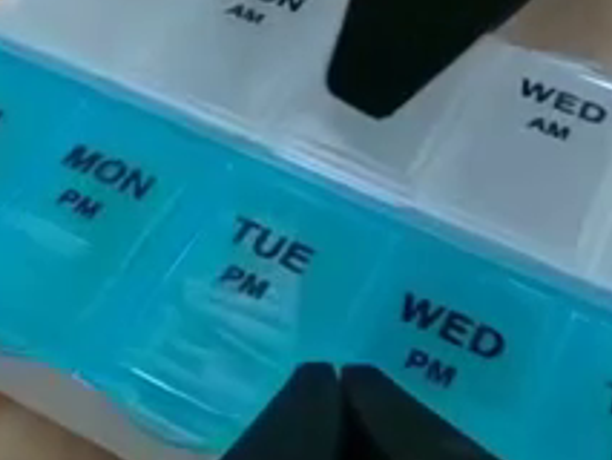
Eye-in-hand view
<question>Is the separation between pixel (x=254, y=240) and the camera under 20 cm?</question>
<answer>yes</answer>
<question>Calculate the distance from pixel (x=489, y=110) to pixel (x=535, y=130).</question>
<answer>Straight line: 0.7 cm.</answer>
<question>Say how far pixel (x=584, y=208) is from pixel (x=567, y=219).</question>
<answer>It's about 0.3 cm.</answer>
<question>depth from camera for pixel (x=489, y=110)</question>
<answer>Close to 13.2 cm.</answer>
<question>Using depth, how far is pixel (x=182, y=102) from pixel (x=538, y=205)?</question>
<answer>About 4.9 cm apart.</answer>
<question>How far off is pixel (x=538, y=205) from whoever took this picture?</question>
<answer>Roughly 12.4 cm from the viewpoint.</answer>
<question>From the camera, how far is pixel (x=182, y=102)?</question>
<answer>It's roughly 12.5 cm from the lens.</answer>
